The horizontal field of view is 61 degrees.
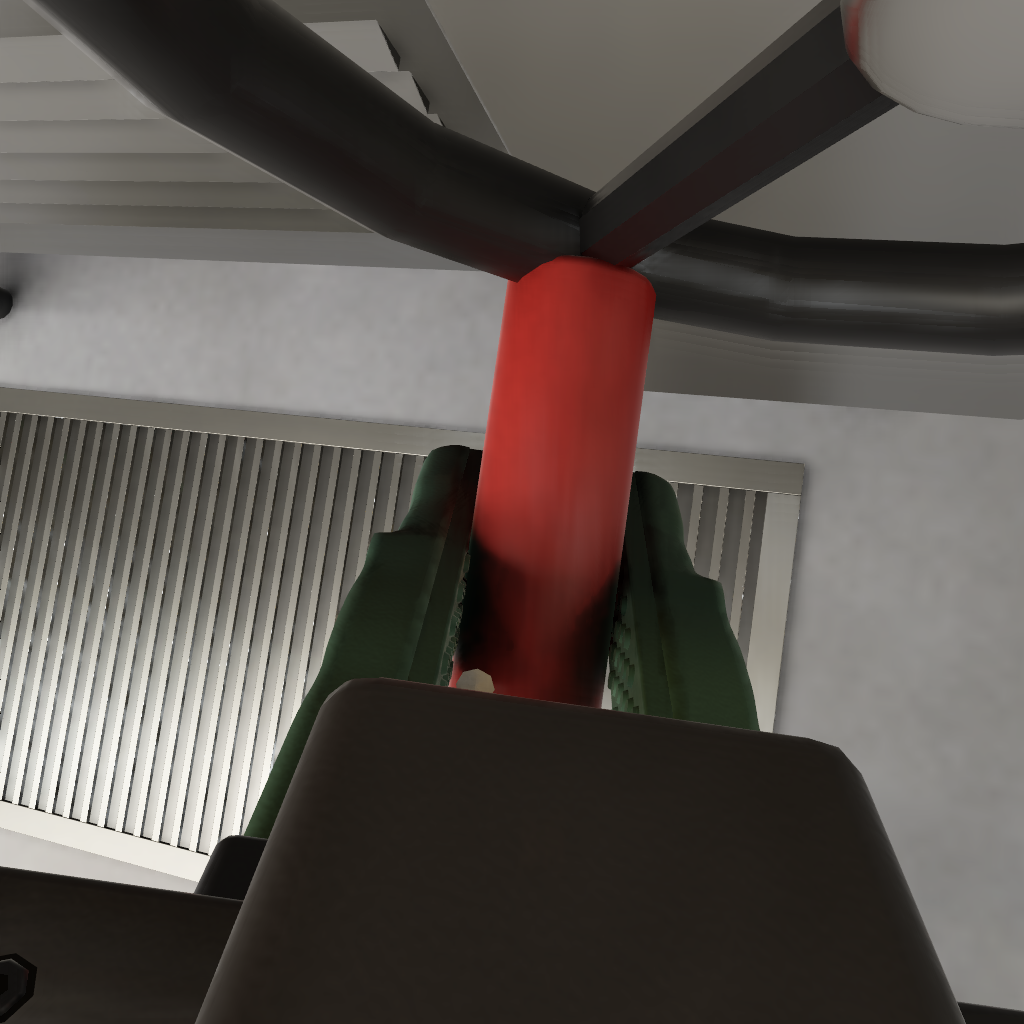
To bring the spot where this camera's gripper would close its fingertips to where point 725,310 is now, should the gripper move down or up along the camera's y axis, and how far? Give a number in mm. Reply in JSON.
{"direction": "up", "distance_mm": 30}

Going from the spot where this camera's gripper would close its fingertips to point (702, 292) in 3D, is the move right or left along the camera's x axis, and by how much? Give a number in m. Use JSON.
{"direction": "right", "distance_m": 0.023}

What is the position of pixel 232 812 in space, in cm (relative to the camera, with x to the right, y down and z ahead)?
(-19.9, 21.4, 62.2)

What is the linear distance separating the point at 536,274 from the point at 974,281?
65mm

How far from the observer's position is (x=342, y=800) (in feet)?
0.136

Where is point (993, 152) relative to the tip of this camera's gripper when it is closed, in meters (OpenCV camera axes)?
(0.096, -0.074, 0.018)

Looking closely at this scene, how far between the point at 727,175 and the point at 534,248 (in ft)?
0.118

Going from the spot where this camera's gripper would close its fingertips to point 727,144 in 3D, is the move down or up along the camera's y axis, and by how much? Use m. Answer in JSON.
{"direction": "up", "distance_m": 0.037}

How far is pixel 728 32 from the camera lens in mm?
160

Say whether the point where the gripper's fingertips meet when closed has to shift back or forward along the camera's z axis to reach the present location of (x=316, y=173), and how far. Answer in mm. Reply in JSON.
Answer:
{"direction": "back", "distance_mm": 60}

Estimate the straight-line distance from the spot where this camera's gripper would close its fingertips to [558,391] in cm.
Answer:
4.4

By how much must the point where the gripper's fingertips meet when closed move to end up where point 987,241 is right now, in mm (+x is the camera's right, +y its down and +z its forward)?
(118, -68, 59)

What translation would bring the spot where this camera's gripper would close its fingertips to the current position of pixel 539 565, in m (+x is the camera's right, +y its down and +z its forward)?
(-0.003, 0.010, -0.043)

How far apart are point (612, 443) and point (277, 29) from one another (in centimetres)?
6.8

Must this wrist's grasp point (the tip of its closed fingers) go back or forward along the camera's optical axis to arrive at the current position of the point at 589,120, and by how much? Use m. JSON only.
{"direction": "forward", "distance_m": 0.028}

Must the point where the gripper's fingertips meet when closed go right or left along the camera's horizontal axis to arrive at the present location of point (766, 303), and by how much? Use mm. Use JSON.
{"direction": "right", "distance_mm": 34}

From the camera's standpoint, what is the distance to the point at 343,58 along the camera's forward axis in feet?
0.349

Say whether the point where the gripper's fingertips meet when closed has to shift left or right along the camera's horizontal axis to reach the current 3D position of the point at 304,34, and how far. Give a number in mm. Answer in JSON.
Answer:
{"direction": "left", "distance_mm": 31}

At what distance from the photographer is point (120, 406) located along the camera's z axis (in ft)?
2.237

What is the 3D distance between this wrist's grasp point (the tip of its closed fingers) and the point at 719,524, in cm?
40.0
